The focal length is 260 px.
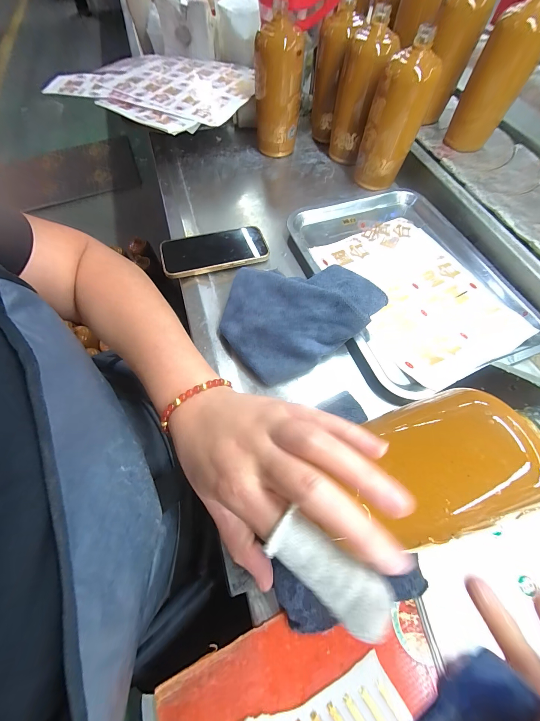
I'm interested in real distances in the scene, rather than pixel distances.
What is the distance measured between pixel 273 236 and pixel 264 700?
1.728 ft

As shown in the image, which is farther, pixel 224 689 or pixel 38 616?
pixel 224 689

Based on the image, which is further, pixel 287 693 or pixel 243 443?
pixel 287 693

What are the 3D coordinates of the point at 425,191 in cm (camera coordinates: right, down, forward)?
(27.7, -30.2, 46.2)

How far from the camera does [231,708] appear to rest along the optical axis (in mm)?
197

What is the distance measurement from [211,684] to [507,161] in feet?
2.813

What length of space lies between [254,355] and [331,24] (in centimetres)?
60.7

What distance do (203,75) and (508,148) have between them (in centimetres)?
63.3

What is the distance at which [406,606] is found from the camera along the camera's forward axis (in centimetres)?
22.7

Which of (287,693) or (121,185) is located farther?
(121,185)

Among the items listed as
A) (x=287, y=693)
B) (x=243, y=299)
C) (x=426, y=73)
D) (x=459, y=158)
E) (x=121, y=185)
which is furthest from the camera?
(x=121, y=185)

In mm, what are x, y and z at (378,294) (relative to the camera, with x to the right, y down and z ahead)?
(127, -79, 305)

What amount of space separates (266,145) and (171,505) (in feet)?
2.131

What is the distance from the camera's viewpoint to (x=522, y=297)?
37.7 centimetres

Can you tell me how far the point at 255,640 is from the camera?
214mm

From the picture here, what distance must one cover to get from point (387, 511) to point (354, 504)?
0.016 metres

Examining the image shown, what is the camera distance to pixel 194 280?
1.267 ft

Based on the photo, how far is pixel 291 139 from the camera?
52.9 centimetres

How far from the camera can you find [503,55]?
1.358ft

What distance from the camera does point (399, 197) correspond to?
476 mm

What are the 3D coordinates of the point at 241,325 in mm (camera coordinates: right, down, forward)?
(-35, -45, 324)

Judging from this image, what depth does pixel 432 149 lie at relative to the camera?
1.659ft

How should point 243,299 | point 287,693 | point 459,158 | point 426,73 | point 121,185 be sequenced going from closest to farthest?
point 287,693 < point 243,299 < point 426,73 < point 459,158 < point 121,185
